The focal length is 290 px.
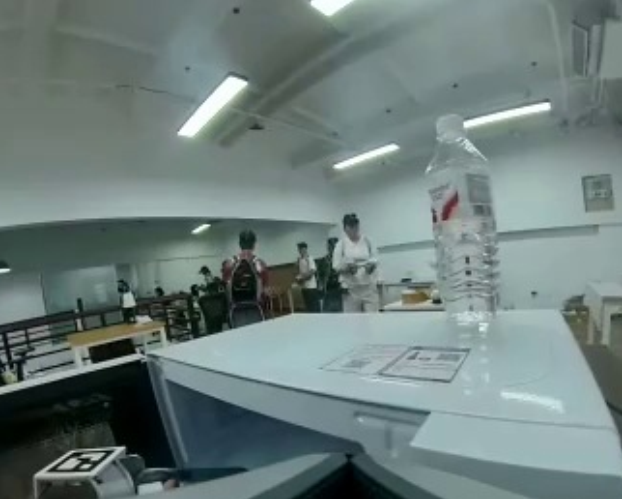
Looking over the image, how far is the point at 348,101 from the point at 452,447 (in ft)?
15.55

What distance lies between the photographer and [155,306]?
427.3 centimetres

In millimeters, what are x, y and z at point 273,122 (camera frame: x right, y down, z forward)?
(-604, -1971, 4588)

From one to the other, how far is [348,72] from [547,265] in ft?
13.29

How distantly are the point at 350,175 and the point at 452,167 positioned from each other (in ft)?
19.66

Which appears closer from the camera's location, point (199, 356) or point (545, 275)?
point (199, 356)

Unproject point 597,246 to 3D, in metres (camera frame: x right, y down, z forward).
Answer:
(4.332, -0.285, 3.293)

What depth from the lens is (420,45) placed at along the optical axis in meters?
2.99

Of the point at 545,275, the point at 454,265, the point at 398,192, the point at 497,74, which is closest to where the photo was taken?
the point at 454,265

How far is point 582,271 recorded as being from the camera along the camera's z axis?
11.193 ft

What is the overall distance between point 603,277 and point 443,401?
5.34 metres

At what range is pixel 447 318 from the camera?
304 millimetres

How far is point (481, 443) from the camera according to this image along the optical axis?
79mm

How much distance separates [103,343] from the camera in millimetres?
2683

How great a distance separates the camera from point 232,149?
16.350 feet

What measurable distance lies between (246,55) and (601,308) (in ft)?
14.35

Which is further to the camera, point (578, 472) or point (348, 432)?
point (348, 432)

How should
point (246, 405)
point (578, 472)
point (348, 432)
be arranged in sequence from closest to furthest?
point (578, 472) → point (348, 432) → point (246, 405)

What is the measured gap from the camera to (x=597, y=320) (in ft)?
5.54

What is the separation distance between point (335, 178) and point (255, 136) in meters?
1.90

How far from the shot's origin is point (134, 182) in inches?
156.41

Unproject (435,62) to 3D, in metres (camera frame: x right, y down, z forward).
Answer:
(1.428, -2.368, 3.250)

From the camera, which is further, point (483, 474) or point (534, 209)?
point (534, 209)
